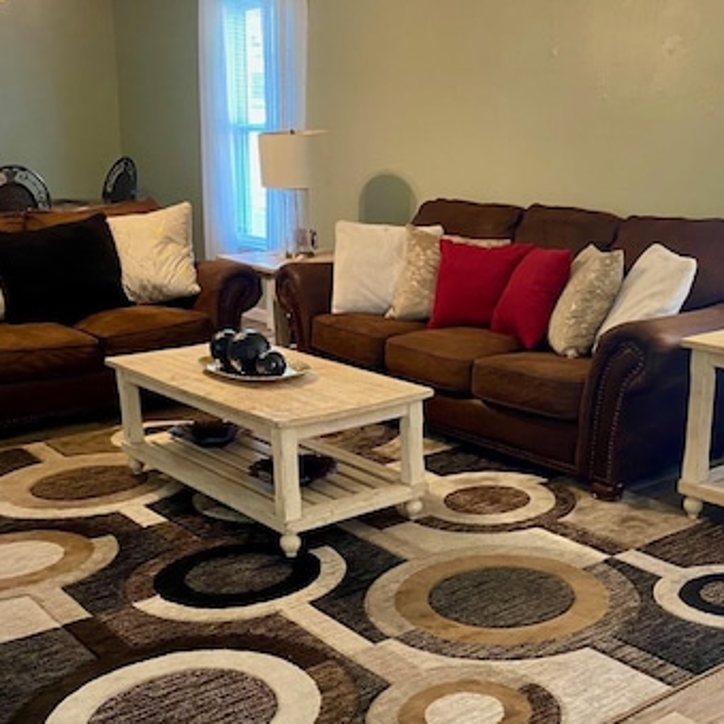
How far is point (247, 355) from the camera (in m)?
3.438
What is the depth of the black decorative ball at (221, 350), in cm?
352.3
